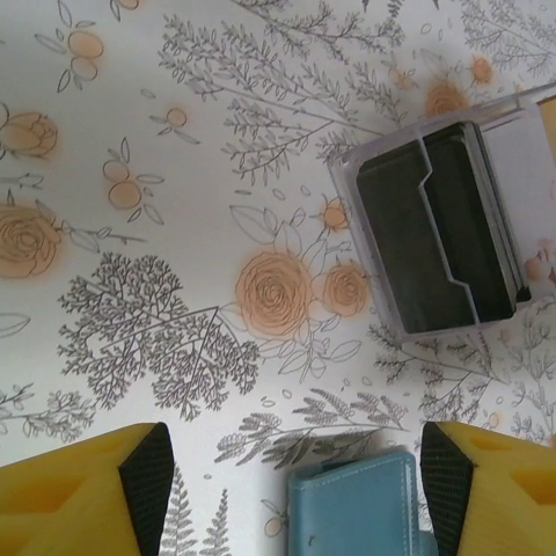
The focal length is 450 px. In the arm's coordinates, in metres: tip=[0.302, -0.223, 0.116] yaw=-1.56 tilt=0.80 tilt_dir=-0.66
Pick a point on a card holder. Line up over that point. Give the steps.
Card holder: at (360, 510)
Where the gripper would land: (158, 397)
Gap right in the picture ≈ 0.088 m
Gap up in the picture ≈ -0.055 m
Picture right, in the arm's axes = (cos(yaw), sin(yaw)) = (cos(-1.56), sin(-1.56)) = (0.011, -1.000)
Picture up, in the arm's axes = (-sin(yaw), cos(yaw)) = (1.000, 0.011)
Move = gap right * picture right + gap up * picture up = 0.088 * (0.011, -1.000) + (-0.055) * (1.000, 0.011) = (-0.054, -0.089) m
Target = tip + move = (0.302, -0.223) + (-0.054, -0.089) = (0.248, -0.312) m
Length of the move = sqrt((-0.054)^2 + (-0.089)^2) = 0.104 m
Lined up to begin with (within 0.02 m)? 0.104 >= 0.02, so no
